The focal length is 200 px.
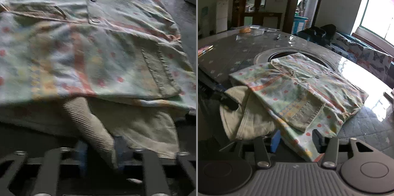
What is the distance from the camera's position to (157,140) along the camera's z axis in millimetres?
200

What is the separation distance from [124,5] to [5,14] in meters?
0.22

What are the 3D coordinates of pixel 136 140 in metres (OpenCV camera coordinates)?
(0.037, 0.042, 0.192)

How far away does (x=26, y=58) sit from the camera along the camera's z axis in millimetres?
188

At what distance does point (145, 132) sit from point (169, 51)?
156 mm

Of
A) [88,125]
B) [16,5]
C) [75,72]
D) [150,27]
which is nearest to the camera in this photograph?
[88,125]

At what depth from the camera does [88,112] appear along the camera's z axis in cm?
17.0

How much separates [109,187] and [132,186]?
0.074 ft

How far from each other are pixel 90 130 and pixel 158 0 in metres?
0.37

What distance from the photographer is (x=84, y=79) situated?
197 mm

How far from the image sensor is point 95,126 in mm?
159

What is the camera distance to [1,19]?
0.671 feet

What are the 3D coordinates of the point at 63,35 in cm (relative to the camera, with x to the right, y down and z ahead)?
(-3.9, -7.1, 21.9)

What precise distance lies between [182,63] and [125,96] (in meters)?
0.15

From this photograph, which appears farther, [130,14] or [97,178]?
[130,14]

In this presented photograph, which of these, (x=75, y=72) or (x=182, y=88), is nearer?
(x=75, y=72)

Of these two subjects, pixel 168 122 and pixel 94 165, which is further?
pixel 168 122

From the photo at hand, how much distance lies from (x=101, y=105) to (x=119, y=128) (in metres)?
0.03

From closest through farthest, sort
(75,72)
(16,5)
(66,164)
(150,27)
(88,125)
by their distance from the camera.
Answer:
(66,164) → (88,125) → (75,72) → (16,5) → (150,27)

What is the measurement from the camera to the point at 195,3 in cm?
51.8

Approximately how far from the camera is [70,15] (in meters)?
0.27

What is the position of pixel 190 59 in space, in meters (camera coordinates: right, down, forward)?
(0.169, -0.069, 0.335)

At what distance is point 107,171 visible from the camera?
0.18 metres
